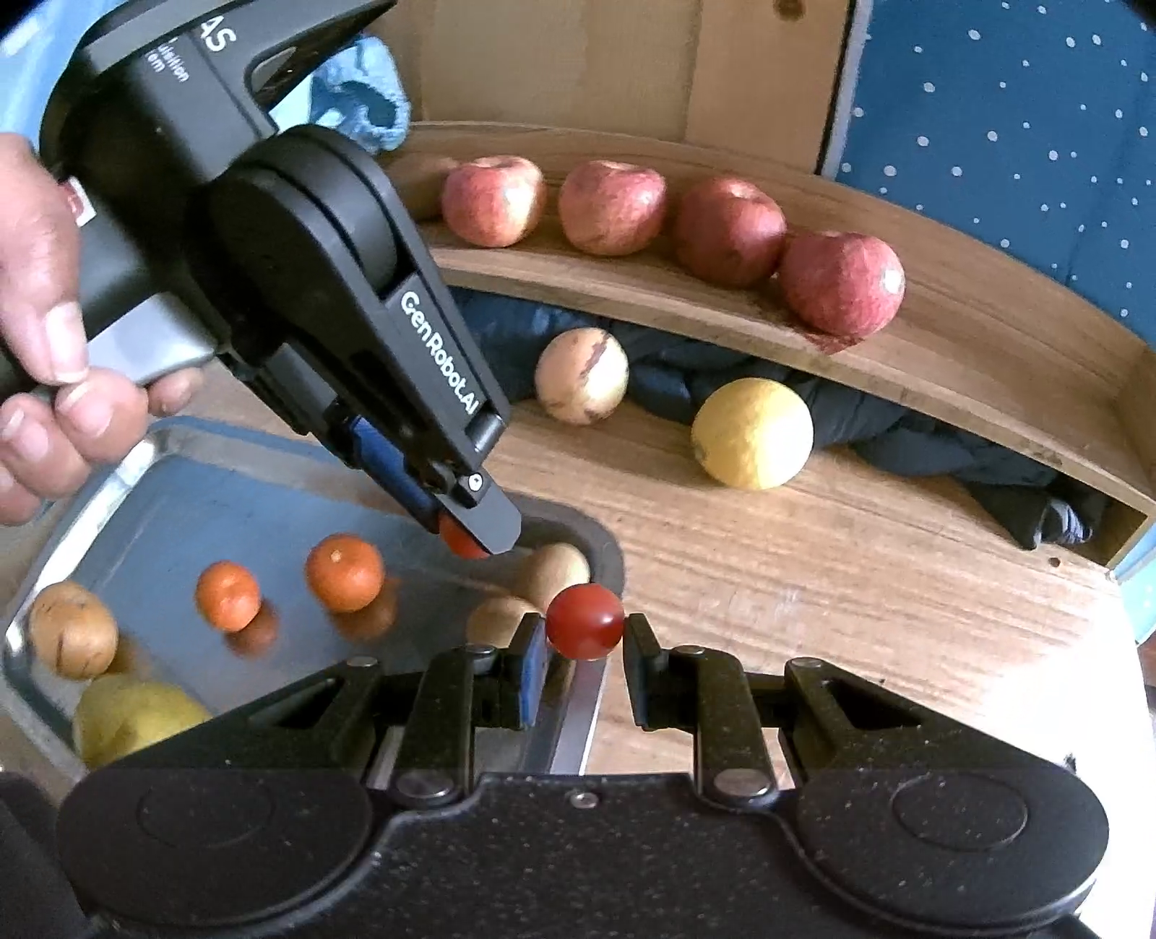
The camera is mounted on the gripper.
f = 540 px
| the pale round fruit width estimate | 5.0 cm |
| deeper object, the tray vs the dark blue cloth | the dark blue cloth |
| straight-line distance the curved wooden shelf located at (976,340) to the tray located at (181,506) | 50.6 cm |
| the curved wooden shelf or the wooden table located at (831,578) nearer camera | the wooden table |
